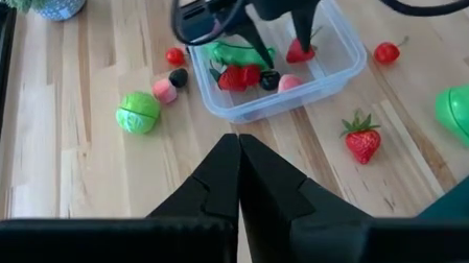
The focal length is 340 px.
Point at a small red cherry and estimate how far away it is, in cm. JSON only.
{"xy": [385, 53], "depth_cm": 37.5}
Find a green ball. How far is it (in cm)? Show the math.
Position in the image: (138, 112)
Edges: (128, 131), (147, 93)
Apparent size = sqrt((147 - 128)**2 + (131 - 93)**2) = 42 px
True size ~ 5.2 cm
Distance from the camera = focal length * true size / apparent size = 340 * 5.2 / 42 = 42.1 cm
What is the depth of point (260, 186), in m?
0.08
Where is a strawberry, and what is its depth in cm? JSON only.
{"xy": [361, 141], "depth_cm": 32.6}
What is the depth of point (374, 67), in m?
0.39
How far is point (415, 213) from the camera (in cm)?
30.6
